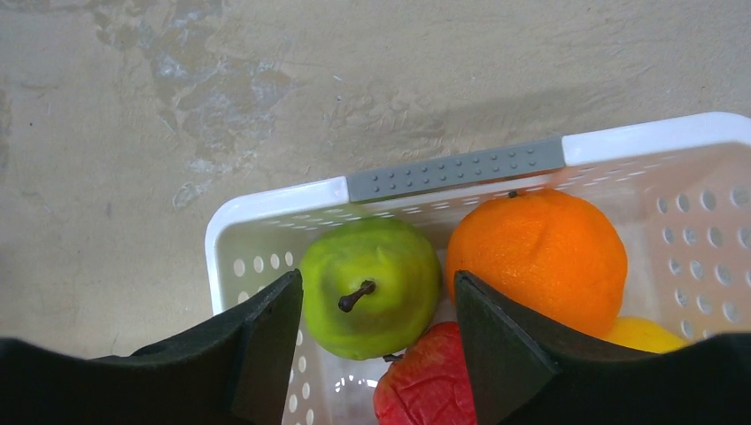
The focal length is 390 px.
Which direction should a lid resting on the dimpled orange located at 536,257 be shifted in the image to cover the waxy green pear located at 372,266 instead, left or right?
1: right
2: left
2: left
Scanning the photo from the right edge inward, does the waxy green pear located at 372,266 show up later than the dimpled orange located at 536,257?
1: no
2: yes
2: yes
